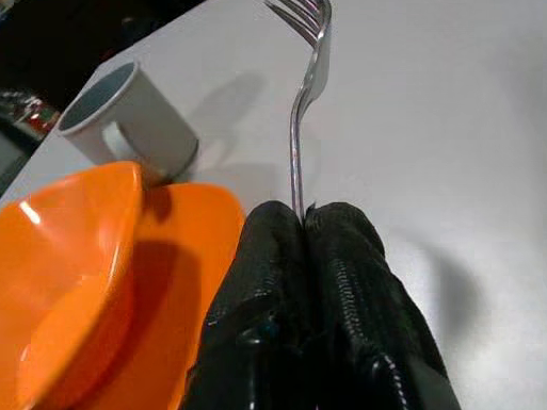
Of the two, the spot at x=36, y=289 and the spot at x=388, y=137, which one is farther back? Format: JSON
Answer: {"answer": "spot at x=36, y=289"}
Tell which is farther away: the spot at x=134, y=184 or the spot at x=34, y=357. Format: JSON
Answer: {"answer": "spot at x=34, y=357"}
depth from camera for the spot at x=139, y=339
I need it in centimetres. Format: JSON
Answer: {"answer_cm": 25.6}
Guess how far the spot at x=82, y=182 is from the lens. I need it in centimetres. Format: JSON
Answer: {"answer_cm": 29.1}
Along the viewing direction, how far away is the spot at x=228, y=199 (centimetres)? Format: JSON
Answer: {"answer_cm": 27.5}
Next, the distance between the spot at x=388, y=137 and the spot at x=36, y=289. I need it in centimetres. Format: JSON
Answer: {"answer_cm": 25.9}
